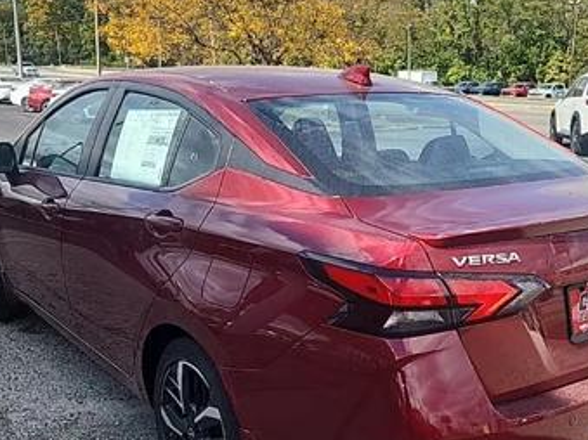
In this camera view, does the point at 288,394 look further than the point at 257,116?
No

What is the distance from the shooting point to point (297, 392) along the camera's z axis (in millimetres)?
2143

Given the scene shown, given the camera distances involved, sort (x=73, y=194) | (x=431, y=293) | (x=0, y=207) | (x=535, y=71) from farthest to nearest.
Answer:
(x=535, y=71) > (x=0, y=207) > (x=73, y=194) > (x=431, y=293)

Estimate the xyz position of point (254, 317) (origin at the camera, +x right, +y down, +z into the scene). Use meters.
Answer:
(-0.12, 0.29, 2.27)

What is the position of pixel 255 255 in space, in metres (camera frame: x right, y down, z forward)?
(-0.11, 0.11, 2.29)

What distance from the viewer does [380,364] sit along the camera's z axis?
1942mm

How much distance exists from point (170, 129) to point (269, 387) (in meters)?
1.24

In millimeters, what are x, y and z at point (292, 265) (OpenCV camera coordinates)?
(-4, 130, 2156)

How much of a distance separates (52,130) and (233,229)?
2.10 meters

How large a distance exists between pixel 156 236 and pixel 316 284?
2.96 ft

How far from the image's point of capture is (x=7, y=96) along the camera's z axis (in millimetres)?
38383

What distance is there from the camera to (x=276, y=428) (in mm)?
2231

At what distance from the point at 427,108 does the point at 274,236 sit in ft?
4.36

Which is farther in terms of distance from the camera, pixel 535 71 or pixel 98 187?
pixel 535 71

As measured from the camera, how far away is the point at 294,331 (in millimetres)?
2138

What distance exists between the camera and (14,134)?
71.3 ft

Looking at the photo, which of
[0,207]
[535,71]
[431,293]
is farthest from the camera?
[535,71]

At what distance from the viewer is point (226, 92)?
9.69 ft

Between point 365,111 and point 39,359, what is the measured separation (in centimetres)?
241

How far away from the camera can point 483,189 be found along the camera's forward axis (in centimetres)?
251

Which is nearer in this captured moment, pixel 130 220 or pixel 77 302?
pixel 130 220

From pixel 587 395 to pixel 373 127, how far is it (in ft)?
4.32

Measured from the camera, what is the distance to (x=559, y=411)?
209cm
